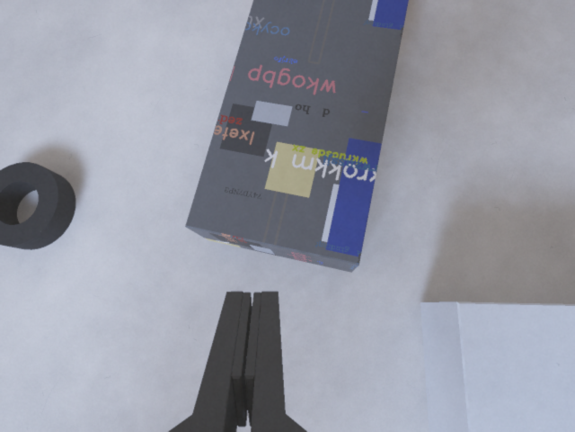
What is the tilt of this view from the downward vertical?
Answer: 15 degrees
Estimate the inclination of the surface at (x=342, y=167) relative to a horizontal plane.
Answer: 0 degrees
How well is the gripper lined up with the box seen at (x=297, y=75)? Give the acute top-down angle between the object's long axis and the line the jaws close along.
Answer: 76 degrees
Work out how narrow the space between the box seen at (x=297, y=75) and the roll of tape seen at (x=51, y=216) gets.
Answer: 4.2 inches
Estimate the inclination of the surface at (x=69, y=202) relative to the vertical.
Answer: 0 degrees
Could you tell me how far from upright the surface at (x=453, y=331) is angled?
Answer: 0 degrees
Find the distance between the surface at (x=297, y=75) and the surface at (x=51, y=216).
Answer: 7.6 inches
